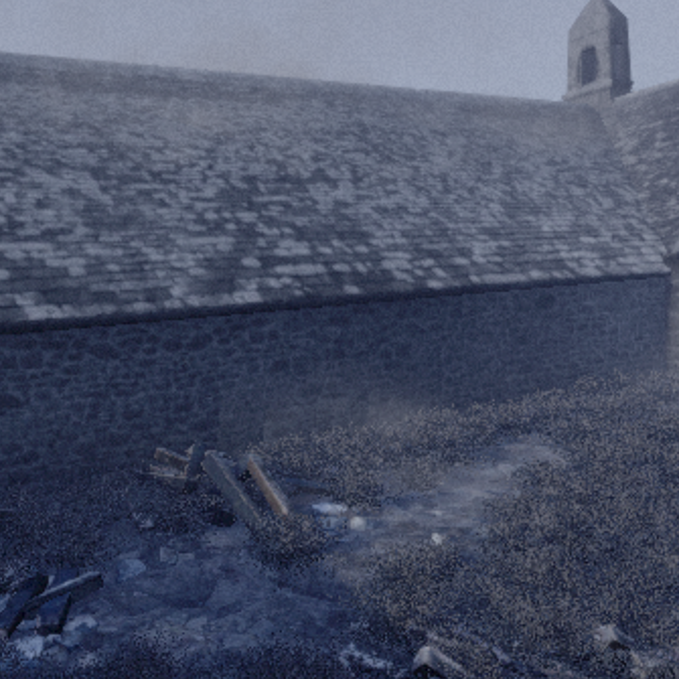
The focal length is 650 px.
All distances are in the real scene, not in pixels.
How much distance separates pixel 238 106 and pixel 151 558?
13027 millimetres

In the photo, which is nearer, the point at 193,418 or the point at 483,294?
the point at 193,418

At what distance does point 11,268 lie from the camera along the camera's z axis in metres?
9.41

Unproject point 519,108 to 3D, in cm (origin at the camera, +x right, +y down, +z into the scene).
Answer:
(593, -792, 2391)

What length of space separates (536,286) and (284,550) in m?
10.1

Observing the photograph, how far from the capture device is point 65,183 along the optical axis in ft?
38.4

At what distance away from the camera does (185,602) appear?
628cm

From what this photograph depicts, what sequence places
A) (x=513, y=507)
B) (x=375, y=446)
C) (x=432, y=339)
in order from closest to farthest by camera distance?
(x=513, y=507)
(x=375, y=446)
(x=432, y=339)

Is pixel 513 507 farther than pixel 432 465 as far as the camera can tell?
No

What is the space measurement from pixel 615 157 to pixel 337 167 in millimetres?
11473

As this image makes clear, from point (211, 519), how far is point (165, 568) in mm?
1439

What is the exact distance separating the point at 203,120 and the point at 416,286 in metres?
6.90

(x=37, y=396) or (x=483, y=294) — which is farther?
(x=483, y=294)

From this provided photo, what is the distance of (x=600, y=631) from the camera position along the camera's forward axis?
17.2 feet

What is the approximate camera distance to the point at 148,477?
9251 millimetres

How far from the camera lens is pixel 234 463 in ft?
32.8

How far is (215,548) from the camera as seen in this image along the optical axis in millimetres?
7532

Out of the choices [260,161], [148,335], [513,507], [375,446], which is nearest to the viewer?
[513,507]

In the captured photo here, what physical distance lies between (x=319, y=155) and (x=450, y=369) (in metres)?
6.24

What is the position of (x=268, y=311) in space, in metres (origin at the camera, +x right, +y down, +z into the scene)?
(-1.29, -0.50, 11.34)

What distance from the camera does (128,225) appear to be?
1139cm

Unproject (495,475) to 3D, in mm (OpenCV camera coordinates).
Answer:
(2296, 2091, 10564)

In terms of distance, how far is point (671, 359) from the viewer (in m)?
18.4
